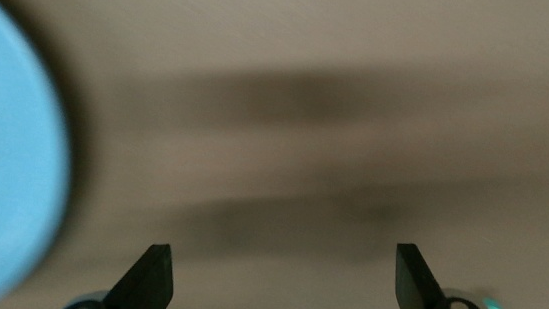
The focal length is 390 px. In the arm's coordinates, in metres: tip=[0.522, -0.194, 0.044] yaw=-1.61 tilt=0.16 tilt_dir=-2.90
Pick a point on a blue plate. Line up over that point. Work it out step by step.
Blue plate: pixel (27, 137)
Where the gripper would land: (286, 195)
Offset right in the picture ≈ -0.129 m
Offset up in the picture ≈ 0.041 m
Picture right, in the arm's axes = (cos(yaw), sin(yaw)) = (cos(-1.61), sin(-1.61)) = (-0.039, -0.999)
Picture up, in the arm's axes = (-sin(yaw), cos(yaw)) = (0.999, -0.039)
Move = offset right × picture right + offset up × picture up = -0.129 × (-0.039, -0.999) + 0.041 × (0.999, -0.039) = (0.046, 0.127) m
Goal = tip + move = (0.522, -0.194) + (0.046, 0.127) = (0.568, -0.067) m
Length of the move = √(0.046² + 0.127²) = 0.135 m
Lined up already (within 0.02 m)? 0.135 ≥ 0.02, so no
